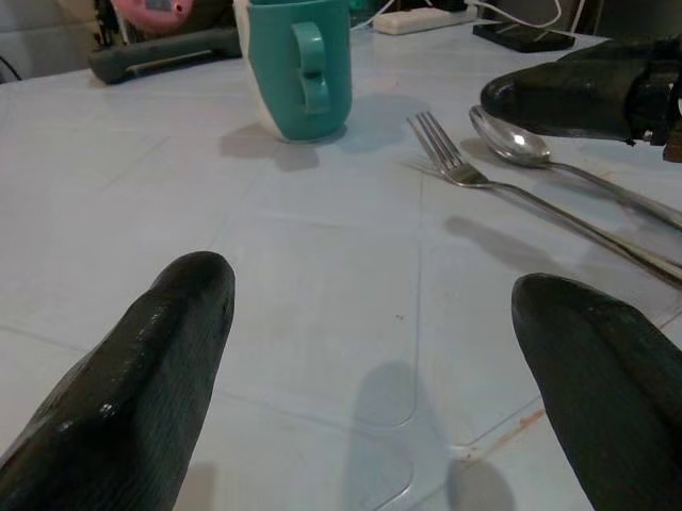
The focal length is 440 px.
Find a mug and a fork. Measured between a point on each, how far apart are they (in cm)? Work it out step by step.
Mug: pixel (294, 42), depth: about 25.6 cm
Fork: pixel (441, 149), depth: about 27.1 cm
Gap in the image plane: about 10.8 cm
Depth gap = 27.1 - 25.6 = 1.5 cm
Straight-line distance = sqrt(gap in the image plane^2 + depth gap^2) = sqrt(10.8^2 + 1.5^2) = 10.9 cm
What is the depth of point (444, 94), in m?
0.39
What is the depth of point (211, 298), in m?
0.09
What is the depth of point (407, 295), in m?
0.18
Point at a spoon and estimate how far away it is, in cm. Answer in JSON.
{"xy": [513, 143], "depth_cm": 26.4}
